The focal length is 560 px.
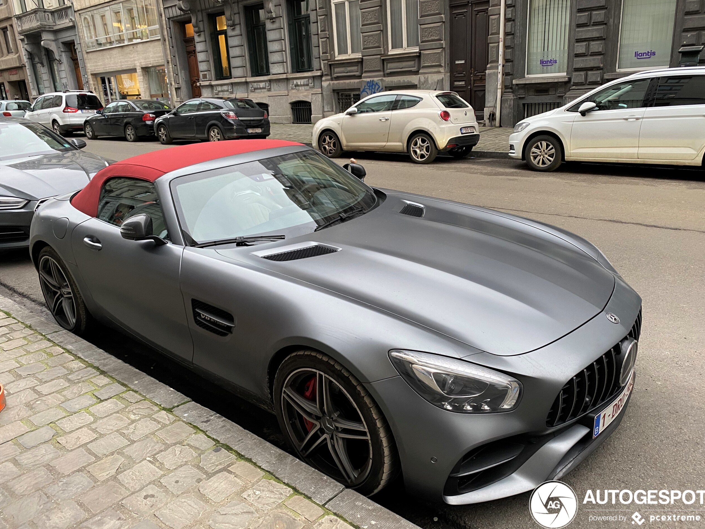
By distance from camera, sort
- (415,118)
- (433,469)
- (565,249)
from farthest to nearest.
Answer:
1. (415,118)
2. (565,249)
3. (433,469)

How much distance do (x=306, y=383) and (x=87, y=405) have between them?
4.51 feet

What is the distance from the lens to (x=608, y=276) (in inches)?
116

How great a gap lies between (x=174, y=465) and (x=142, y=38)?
31020 mm

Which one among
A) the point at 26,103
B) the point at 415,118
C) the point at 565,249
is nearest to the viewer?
the point at 565,249

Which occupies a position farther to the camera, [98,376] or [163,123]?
[163,123]

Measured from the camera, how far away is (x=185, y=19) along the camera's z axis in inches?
1020

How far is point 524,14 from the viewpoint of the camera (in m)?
15.3

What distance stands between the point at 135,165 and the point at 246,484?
2.27 meters

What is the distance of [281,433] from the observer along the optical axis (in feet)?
9.91

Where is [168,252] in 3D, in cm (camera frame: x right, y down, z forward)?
(-102, -7, 312)

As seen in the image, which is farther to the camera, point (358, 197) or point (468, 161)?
point (468, 161)

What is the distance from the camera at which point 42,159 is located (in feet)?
24.2

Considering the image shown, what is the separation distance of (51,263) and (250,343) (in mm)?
2474

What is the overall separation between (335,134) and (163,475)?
38.7ft

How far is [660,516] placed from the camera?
232 cm

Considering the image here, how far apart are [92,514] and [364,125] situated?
1135cm

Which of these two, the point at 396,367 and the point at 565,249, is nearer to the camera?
the point at 396,367

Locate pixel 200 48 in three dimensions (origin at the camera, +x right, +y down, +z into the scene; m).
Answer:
(-6.71, -9.58, 24.88)

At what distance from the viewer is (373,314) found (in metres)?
2.32

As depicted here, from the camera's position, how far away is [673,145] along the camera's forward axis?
9.07m

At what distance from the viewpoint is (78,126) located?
896 inches

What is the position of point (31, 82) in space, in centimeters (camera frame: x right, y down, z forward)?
(-2225, -1264, 3899)
